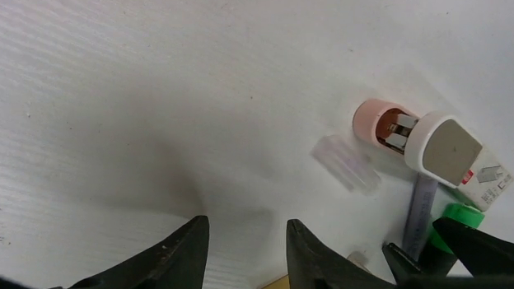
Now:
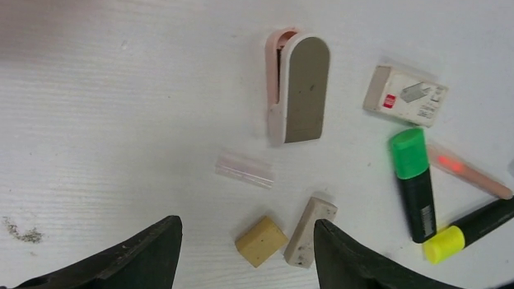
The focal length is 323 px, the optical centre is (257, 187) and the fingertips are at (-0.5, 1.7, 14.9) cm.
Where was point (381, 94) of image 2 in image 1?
[468, 168]
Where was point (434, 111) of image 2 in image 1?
[494, 197]
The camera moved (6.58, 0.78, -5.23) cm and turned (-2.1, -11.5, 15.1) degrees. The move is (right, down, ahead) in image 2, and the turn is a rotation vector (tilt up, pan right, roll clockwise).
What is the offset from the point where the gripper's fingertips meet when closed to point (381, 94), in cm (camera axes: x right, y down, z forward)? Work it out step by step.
In image 1: (468, 168)
Lens distortion: small
Without the rotation = (468, 168) rotated by (2.1, 11.5, -15.1) degrees = (560, 78)
Parallax in x = 560 - 381 = 179 px
Pixels from centre = 560 - 257 = 303 px
Depth = (focal length * move right - pixels from centre * move ahead) / parallax = (323 * 6.58 - 303 * (-5.23)) / 179 = (2125.34 - (-1584.69)) / 179 = 3710.03 / 179 = 20.7 cm
Right of the camera = (x - centre x) * depth / focal length = (381 - 257) * 20.7 / 323 = 7.9 cm
Down from the camera = (y - centre y) * depth / focal length = (94 - 187) * 20.7 / 323 = -6.0 cm
From the fingertips = (right, down, depth) - fingertips = (7.9, -6.0, 20.7) - (-0.5, 1.7, 14.9) = (8.4, -7.7, 5.8) cm
Would closing now pinch that exact spot? no
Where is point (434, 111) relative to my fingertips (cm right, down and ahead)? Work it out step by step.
In image 1: (494, 197)
Lens distortion: small
Without the rotation = (494, 197) rotated by (2.1, 11.5, -15.1) degrees = (604, 102)
Parallax in x = 604 - 434 = 170 px
Pixels from centre = 604 - 257 = 347 px
Depth = (focal length * move right - pixels from centre * move ahead) / parallax = (323 * 6.58 - 347 * (-5.23)) / 170 = (2125.34 - (-1814.81)) / 170 = 3940.15 / 170 = 23.2 cm
Right of the camera = (x - centre x) * depth / focal length = (434 - 257) * 23.2 / 323 = 12.7 cm
Down from the camera = (y - centre y) * depth / focal length = (111 - 187) * 23.2 / 323 = -5.5 cm
From the fingertips = (right, down, depth) - fingertips = (12.7, -5.5, 23.2) - (-0.5, 1.7, 14.9) = (13.2, -7.2, 8.3) cm
Would closing now pinch that exact spot? no
